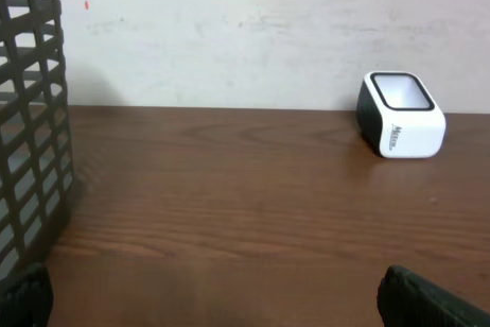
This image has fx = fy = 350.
**quick check: the white barcode scanner at pixel (400,117) left or right of the tool tip**
right

